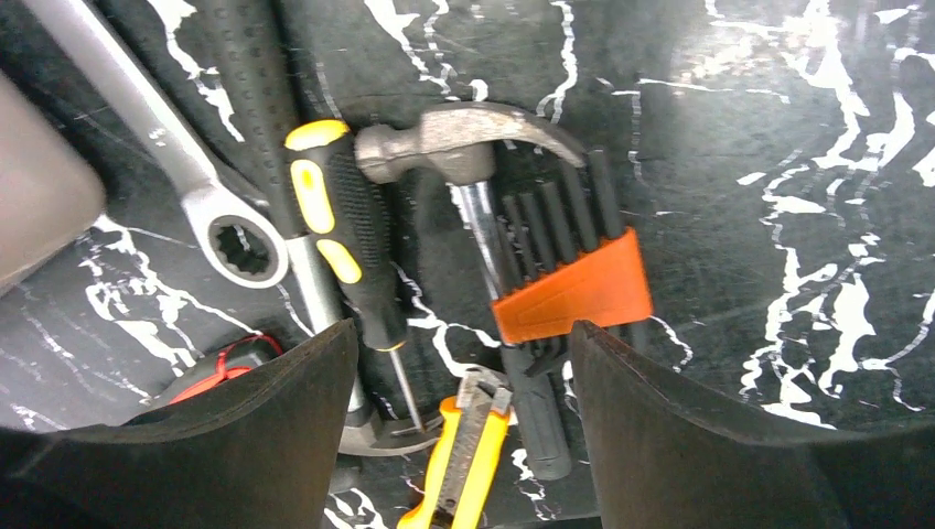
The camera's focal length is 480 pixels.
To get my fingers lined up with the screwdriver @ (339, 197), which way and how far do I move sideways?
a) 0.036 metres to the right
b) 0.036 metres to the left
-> b)
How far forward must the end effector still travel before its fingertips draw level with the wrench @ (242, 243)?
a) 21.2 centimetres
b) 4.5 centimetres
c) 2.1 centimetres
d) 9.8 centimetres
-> b)
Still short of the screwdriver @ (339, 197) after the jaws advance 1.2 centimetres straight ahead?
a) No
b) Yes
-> b)
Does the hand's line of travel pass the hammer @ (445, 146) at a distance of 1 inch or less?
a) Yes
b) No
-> b)
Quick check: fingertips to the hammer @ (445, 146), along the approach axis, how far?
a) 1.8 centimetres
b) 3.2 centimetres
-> b)
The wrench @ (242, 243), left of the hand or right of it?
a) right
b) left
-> b)
